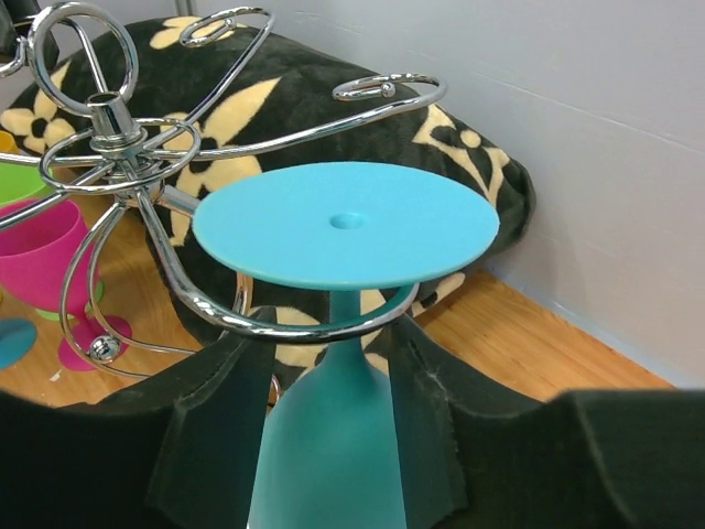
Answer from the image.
side-to-side offset of the chrome rack at (130, 164) from fingertips
Measure in cm. Positive means right.
-7.6
would 3 cm of forward travel leave the gripper short of the chrome rack at (130, 164)
yes
